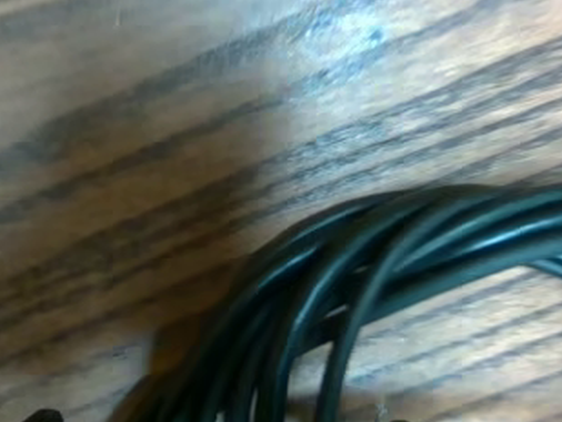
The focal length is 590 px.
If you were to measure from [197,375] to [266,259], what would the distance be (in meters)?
0.024

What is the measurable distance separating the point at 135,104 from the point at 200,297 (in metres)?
0.037

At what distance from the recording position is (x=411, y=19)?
0.107 metres

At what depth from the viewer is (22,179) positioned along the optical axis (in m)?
0.102

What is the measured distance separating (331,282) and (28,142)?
0.189 ft

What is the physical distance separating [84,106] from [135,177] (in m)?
0.015

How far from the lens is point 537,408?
0.121 meters

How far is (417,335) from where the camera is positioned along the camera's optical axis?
0.115 metres

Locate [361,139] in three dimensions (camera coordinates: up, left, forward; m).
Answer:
(0.013, -0.014, 0.109)

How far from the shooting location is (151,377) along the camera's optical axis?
0.110 meters

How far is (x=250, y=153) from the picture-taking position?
10.6 cm

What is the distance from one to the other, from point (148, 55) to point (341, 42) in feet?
0.110

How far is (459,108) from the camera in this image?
110mm

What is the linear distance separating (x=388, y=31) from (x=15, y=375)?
93 mm

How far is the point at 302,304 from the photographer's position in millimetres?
97

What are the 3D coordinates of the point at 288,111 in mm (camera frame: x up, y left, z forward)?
(17, -1, 106)

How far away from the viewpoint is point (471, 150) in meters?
0.112

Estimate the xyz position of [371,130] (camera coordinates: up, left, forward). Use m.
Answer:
(0.014, -0.016, 0.109)
